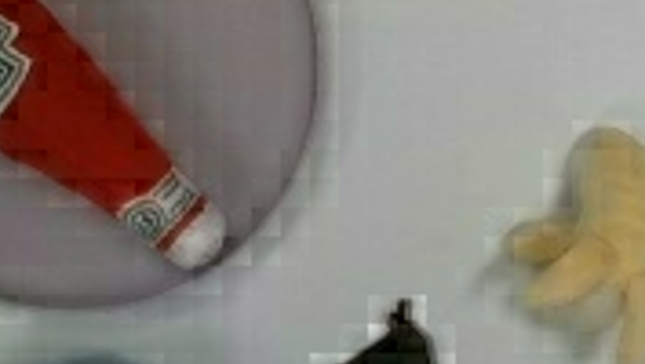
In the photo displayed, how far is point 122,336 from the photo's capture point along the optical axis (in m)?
0.566

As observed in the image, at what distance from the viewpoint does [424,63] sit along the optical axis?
56.2cm

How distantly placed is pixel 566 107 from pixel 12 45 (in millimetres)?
266

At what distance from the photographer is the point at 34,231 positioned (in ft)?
1.854

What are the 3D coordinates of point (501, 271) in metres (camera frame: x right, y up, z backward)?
(0.090, -0.045, -0.561)

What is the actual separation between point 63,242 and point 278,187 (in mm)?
110

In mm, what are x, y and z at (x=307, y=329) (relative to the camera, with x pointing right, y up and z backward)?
(-7, -74, -562)

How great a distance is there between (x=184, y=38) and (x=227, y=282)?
12.3 cm

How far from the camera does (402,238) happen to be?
56.2 centimetres

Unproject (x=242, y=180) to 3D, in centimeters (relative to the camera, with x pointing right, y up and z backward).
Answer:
(-4.0, 0.1, -55.9)

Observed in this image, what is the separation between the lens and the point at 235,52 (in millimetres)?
560

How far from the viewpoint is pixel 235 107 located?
560mm

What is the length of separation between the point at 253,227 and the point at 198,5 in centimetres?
11.4

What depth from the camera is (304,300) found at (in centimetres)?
56.3

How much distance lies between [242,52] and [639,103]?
201 mm

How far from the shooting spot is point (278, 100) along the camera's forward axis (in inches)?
22.07

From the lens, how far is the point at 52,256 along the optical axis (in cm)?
56.4

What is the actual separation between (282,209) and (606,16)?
0.190m
